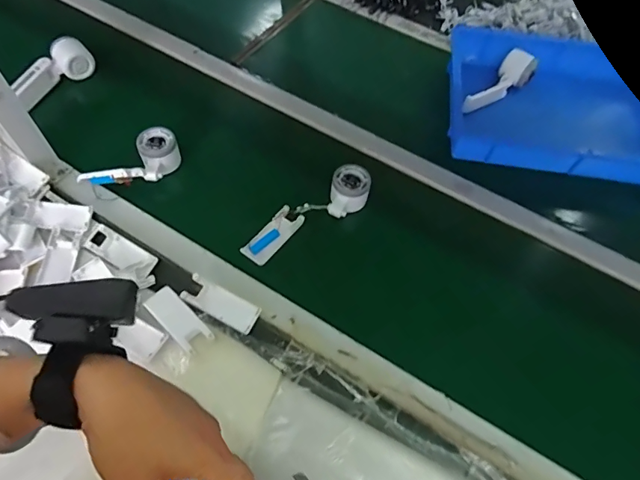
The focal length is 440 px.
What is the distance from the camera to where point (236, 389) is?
0.53 meters

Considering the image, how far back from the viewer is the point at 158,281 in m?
0.60

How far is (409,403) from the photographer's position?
0.55 meters

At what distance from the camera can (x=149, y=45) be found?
853 mm

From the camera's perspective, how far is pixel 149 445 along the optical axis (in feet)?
0.83

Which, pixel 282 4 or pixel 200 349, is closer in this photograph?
pixel 200 349

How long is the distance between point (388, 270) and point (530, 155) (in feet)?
1.08

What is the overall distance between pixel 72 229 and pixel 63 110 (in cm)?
29.8

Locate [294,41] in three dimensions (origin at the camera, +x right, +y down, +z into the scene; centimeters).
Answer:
(-5.4, -42.6, 94.7)

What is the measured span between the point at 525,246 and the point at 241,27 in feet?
2.74

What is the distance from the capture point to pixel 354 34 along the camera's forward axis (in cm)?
96.4

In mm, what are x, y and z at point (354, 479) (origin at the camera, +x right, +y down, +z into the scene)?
(39, 271, 499)

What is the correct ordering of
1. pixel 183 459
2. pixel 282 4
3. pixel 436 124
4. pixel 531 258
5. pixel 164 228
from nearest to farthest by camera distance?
pixel 183 459, pixel 164 228, pixel 531 258, pixel 436 124, pixel 282 4

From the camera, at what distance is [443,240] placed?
86.8 centimetres

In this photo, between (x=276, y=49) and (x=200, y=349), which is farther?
(x=276, y=49)

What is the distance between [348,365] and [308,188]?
38.2 centimetres

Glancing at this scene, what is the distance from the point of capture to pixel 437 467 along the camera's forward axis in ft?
1.66

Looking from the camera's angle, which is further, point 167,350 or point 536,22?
point 536,22

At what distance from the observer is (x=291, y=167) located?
839 millimetres

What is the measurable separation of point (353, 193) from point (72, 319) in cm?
46.5

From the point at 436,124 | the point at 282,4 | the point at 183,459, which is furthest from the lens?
the point at 282,4

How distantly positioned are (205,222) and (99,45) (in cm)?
40.7

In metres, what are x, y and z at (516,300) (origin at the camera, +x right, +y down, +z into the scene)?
(0.350, 0.107, 0.786)
